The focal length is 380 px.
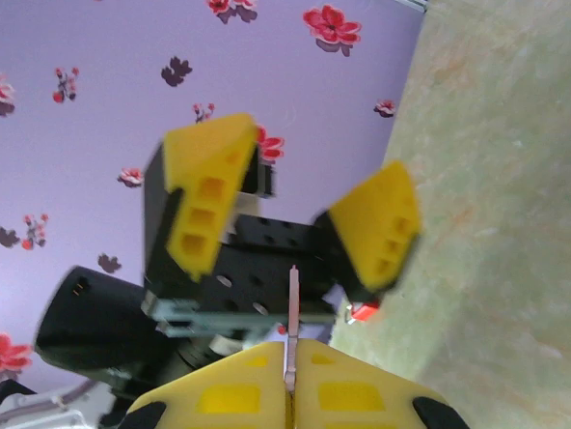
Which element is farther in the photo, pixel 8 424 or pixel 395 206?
pixel 8 424

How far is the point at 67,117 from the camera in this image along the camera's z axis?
65.2 centimetres

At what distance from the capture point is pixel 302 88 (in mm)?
722

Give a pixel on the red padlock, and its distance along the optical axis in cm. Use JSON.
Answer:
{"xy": [362, 312], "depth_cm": 52.9}

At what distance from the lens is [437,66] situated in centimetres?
55.6

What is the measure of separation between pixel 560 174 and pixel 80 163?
0.689m

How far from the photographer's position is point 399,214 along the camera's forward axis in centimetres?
18.1

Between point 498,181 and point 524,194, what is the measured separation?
4.0cm

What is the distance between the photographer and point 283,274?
0.664 ft

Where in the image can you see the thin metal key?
(292,307)

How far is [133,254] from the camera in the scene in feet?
2.235

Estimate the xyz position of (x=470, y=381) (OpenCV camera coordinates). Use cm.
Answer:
(15.9, 14.3, 32.2)

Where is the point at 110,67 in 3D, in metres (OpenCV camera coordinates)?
(-0.313, -0.263, 0.660)

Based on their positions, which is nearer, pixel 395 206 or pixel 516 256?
pixel 395 206

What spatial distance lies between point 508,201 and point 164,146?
0.317m

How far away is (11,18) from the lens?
2.061 ft

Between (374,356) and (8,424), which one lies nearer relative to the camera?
(8,424)

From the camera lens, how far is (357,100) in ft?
2.434

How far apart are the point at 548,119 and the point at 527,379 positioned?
0.701 ft
